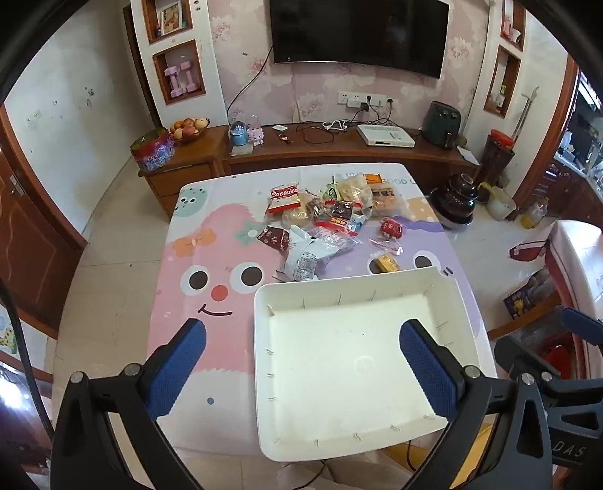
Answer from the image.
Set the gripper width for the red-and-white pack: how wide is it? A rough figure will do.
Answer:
61 mm.
